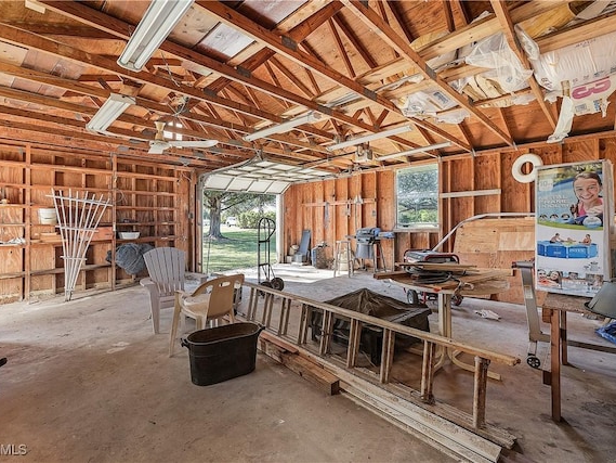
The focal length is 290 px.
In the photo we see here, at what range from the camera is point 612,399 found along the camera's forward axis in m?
2.32

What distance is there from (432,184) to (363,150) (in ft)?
7.81

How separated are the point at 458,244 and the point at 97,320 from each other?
246 inches

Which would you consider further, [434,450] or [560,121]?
[560,121]

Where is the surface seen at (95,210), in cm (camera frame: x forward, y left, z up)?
(579, 432, 42)

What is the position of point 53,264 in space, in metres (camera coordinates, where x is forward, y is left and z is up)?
(5.64, 5.06, -0.64)

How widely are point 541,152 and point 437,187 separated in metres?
1.91

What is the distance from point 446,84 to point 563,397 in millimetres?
2945

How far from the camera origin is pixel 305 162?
7.16 m

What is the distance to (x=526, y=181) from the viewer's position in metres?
5.50

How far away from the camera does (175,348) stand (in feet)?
10.2

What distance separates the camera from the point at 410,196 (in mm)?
7371

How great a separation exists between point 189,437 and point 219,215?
13.5m

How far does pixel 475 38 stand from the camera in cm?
238

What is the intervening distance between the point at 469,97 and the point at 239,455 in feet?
13.8

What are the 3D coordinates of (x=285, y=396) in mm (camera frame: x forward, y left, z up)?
(2271, 182, -1280)

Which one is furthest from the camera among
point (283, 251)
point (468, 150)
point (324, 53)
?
point (283, 251)

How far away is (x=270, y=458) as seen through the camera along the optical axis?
1.67m

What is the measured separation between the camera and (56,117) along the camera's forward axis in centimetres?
411

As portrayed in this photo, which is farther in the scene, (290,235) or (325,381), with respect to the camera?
(290,235)

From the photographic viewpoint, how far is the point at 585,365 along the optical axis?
2.86 m

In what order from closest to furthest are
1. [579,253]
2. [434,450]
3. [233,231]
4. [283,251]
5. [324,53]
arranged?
[434,450], [579,253], [324,53], [283,251], [233,231]
